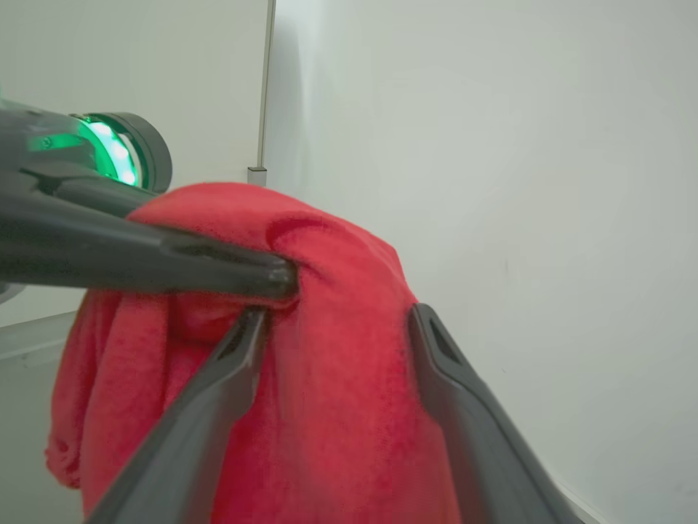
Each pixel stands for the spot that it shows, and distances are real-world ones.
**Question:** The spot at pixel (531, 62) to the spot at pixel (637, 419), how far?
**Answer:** 536 mm

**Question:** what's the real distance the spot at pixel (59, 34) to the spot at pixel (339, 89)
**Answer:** 540 mm

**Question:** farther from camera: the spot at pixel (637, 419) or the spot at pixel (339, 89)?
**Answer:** the spot at pixel (339, 89)

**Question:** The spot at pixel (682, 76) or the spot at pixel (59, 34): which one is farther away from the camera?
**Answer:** the spot at pixel (59, 34)

